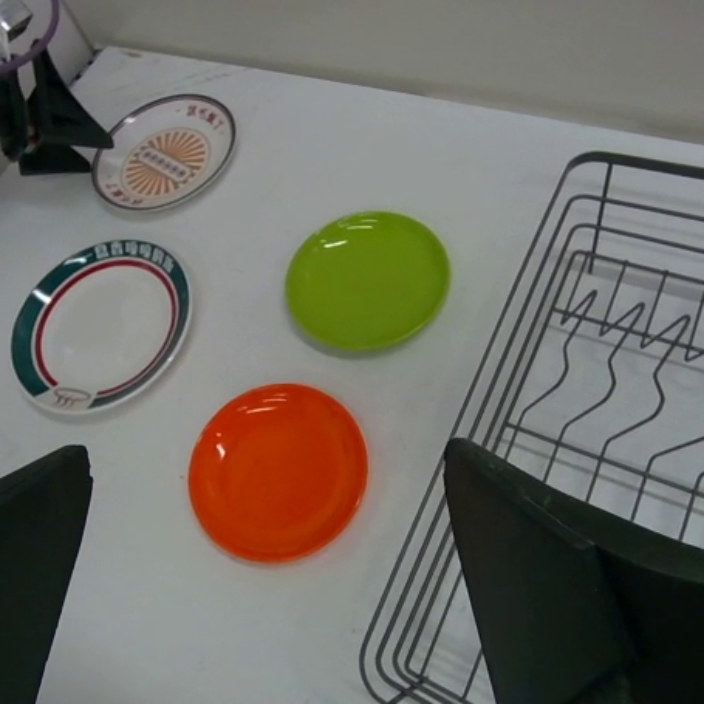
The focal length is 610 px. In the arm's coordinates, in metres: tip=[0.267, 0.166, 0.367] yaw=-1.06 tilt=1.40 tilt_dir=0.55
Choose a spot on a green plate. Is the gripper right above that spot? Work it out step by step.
Green plate: at (369, 279)
Going straight down, the gripper lands at: (396, 633)
Gap right in the image ≈ 0.005 m (measured parallel to the ground, though from here the point appears left of the landing spot)
Gap up in the image ≈ 0.305 m
Image right, in the arm's axes = (cos(yaw), sin(yaw)) = (cos(-1.06), sin(-1.06)) = (0.489, -0.872)
Image up, in the arm's axes = (-sin(yaw), cos(yaw)) = (0.872, 0.489)
Move = gap right × image right + gap up × image up = 0.005 × (0.489, -0.872) + 0.305 × (0.872, 0.489) = (0.268, 0.145) m
New position = tip + move = (0.267, 0.166) + (0.268, 0.145) = (0.535, 0.311) m
Distance to move = √(0.268² + 0.145²) = 0.305 m
Lined up (within 0.02 m)? 0.305 ≥ 0.02, so no
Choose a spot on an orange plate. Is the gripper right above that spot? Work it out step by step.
Orange plate: at (279, 460)
Going straight down, the gripper lands at: (396, 633)
Gap right in the image ≈ -0.084 m
Gap up in the image ≈ 0.137 m
Image right, in the arm's axes = (cos(yaw), sin(yaw)) = (cos(-1.06), sin(-1.06)) = (0.489, -0.872)
Image up, in the arm's axes = (-sin(yaw), cos(yaw)) = (0.872, 0.489)
Move = gap right × image right + gap up × image up = -0.084 × (0.489, -0.872) + 0.137 × (0.872, 0.489) = (0.078, 0.140) m
New position = tip + move = (0.267, 0.166) + (0.078, 0.140) = (0.345, 0.306) m
Distance to move = √(0.078² + 0.140²) = 0.160 m
Lined up (within 0.02 m)? 0.160 ≥ 0.02, so no
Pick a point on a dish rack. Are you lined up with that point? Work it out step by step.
Dish rack: at (627, 382)
Going straight down, the gripper lands at: (396, 633)
Gap right in the image ≈ 0.197 m
Gap up in the image ≈ 0.173 m
Image right, in the arm's axes = (cos(yaw), sin(yaw)) = (cos(-1.06), sin(-1.06)) = (0.489, -0.872)
Image up, in the arm's axes = (-sin(yaw), cos(yaw)) = (0.872, 0.489)
Move = gap right × image right + gap up × image up = 0.197 × (0.489, -0.872) + 0.173 × (0.872, 0.489) = (0.247, -0.087) m
New position = tip + move = (0.267, 0.166) + (0.247, -0.087) = (0.514, 0.079) m
Distance to move = √(0.247² + (-0.087)²) = 0.262 m
Lined up (within 0.02 m)? 0.262 ≥ 0.02, so no
